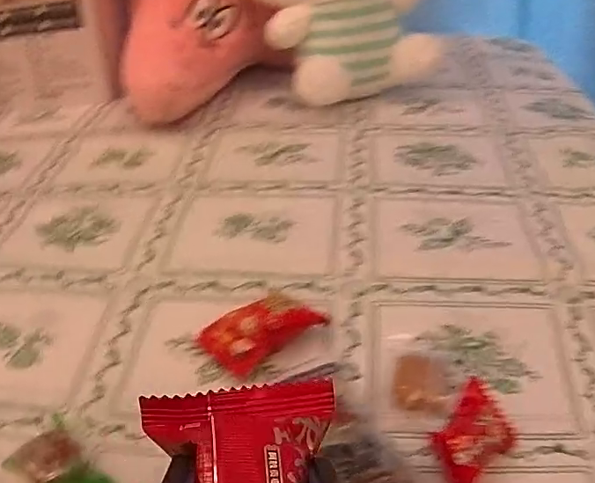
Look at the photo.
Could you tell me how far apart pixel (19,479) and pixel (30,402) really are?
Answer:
3.9 centimeters
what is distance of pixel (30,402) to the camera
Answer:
24.6 centimeters
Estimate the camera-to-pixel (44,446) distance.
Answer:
21.2 centimeters
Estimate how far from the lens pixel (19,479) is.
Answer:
21.5 centimeters
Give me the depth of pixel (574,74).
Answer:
67.0 centimeters
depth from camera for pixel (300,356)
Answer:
26.4 centimeters
